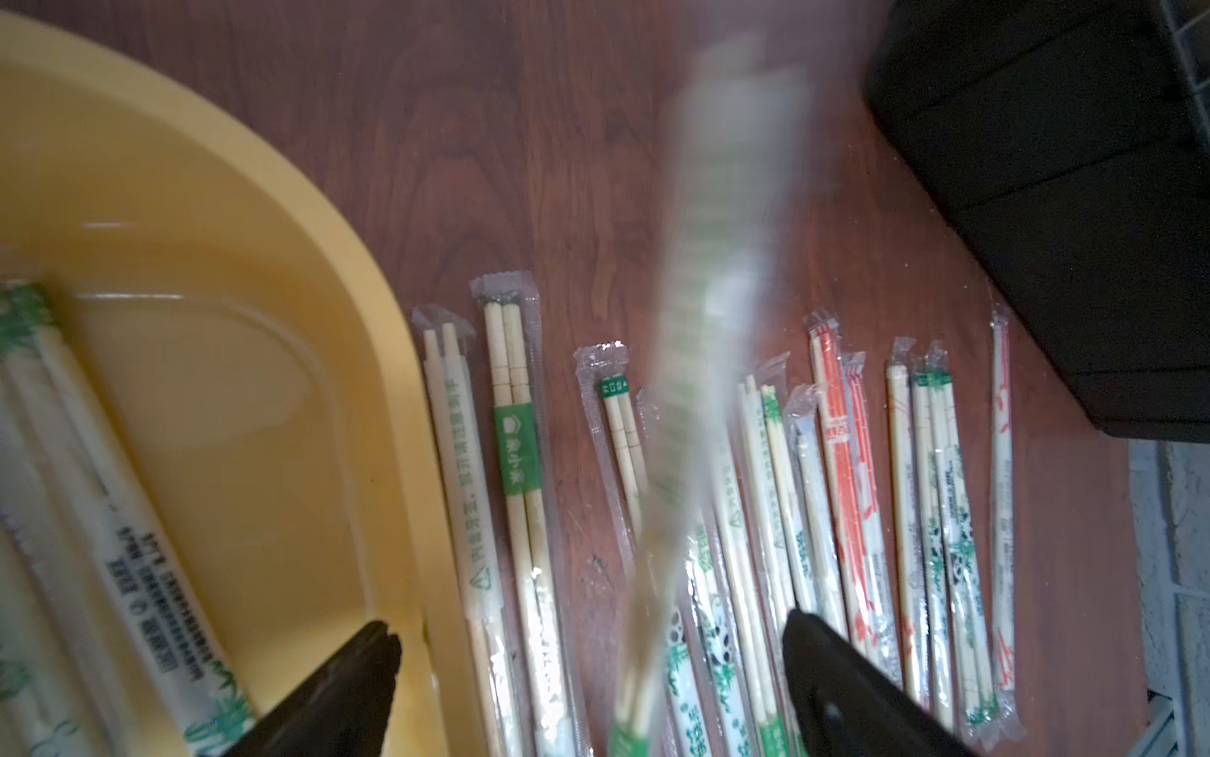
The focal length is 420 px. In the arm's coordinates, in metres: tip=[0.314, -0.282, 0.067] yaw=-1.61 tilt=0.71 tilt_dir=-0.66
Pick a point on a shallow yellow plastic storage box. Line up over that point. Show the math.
Shallow yellow plastic storage box: at (224, 303)
Going straight down, the gripper lands at: (531, 560)
Error right in the image: about -0.082 m
Error up in the image: about 0.071 m
Image right, in the arm's axes = (cos(yaw), sin(yaw)) = (cos(-1.61), sin(-1.61)) = (-0.039, -0.999)
Image up, in the arm's axes = (-sin(yaw), cos(yaw)) = (0.999, -0.039)
Move = error right * image right + error up * image up = -0.082 * (-0.039, -0.999) + 0.071 * (0.999, -0.039) = (0.074, 0.079) m
New position = tip + move = (0.314, -0.282) + (0.074, 0.079) = (0.388, -0.203) m
Length of the move = sqrt(0.074^2 + 0.079^2) = 0.108 m
Lined up to begin with (within 0.02 m)? 0.108 >= 0.02, so no
